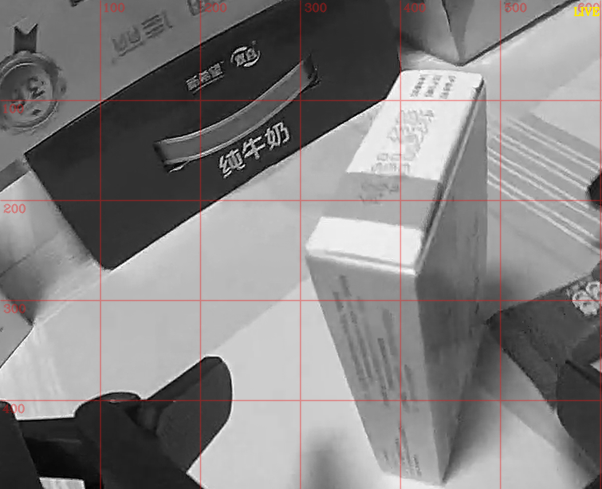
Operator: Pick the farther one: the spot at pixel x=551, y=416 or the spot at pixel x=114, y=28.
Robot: the spot at pixel x=114, y=28
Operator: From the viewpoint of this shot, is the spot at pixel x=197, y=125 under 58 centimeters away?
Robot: yes
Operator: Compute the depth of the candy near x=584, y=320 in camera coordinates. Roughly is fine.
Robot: approx. 20 centimeters
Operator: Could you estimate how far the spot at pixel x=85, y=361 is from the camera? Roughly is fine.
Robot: approx. 30 centimeters
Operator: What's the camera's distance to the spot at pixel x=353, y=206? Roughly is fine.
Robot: approx. 13 centimeters
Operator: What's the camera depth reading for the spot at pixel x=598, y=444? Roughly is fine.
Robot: approx. 11 centimeters
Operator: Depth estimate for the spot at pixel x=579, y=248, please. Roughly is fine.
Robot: approx. 25 centimeters
